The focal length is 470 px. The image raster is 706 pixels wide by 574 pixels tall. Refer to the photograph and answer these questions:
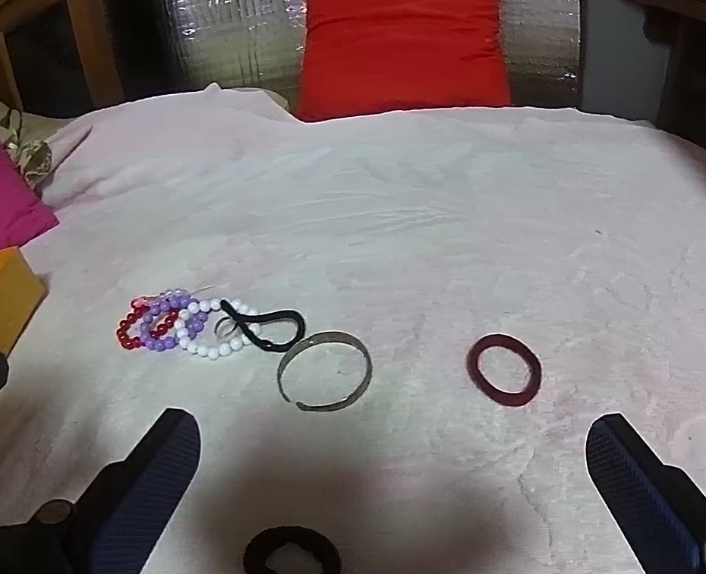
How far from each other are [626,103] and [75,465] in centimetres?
122.7

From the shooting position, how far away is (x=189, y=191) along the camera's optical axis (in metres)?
0.594

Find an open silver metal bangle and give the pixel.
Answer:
(324,370)

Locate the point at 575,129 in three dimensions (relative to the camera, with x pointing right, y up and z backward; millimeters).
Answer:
(310, 222, -578)

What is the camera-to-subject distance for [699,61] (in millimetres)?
725

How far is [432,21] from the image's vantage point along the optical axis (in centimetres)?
78.7

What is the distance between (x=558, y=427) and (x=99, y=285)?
0.438 m

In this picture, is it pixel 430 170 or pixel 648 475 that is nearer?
pixel 648 475

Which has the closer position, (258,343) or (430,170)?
(258,343)

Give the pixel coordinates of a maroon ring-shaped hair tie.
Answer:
(502,370)

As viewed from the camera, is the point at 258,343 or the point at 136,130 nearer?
the point at 258,343

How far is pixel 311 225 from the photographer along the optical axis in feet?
1.473

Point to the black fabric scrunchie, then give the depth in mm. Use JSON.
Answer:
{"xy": [291, 565], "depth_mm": 205}

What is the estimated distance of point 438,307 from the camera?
336mm

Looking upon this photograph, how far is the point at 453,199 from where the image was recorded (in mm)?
453

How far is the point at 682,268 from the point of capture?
1.073 feet

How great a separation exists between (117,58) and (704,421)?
48.04 inches

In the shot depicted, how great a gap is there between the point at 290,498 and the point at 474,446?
0.106 meters

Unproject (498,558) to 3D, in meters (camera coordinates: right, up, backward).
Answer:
(0.068, -0.133, -0.192)

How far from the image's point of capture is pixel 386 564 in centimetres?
20.0
